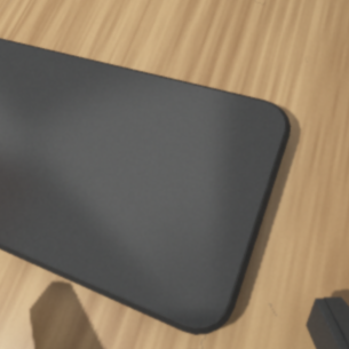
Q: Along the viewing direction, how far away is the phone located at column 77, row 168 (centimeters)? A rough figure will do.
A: 12 cm.
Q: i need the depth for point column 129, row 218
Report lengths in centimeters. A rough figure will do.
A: 11 cm.
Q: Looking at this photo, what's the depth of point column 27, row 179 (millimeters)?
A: 119 mm.
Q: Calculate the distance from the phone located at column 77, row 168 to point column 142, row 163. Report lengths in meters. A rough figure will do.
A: 0.02 m.
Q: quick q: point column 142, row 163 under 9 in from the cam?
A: Yes.
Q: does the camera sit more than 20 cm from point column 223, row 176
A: No.
